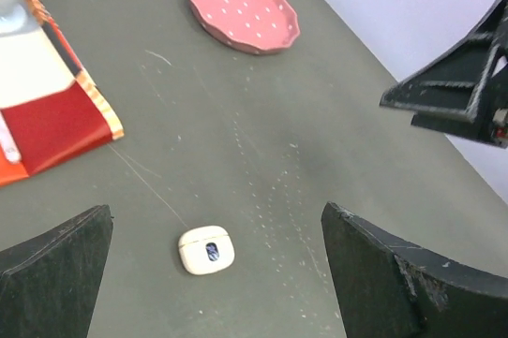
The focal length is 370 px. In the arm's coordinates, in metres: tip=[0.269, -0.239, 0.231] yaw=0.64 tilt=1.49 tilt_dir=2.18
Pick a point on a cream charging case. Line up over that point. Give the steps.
Cream charging case: at (206, 251)
Spot straight below the gripper: (131, 324)
Error right in the picture ≈ 0.060 m
Error up in the picture ≈ 0.067 m
Picture right, in the arm's axes = (cos(yaw), sin(yaw)) = (cos(0.64), sin(0.64)) = (0.802, 0.597)
Picture up, in the arm's axes = (-sin(yaw), cos(yaw)) = (-0.597, 0.802)
Move = error right × picture right + error up × picture up = 0.060 × (0.802, 0.597) + 0.067 × (-0.597, 0.802) = (0.008, 0.090) m
Goal = tip + move = (0.269, -0.239) + (0.008, 0.090) = (0.277, -0.149) m
Length of the move = √(0.008² + 0.090²) = 0.090 m
Lined up already (within 0.02 m)? 0.090 ≥ 0.02, so no
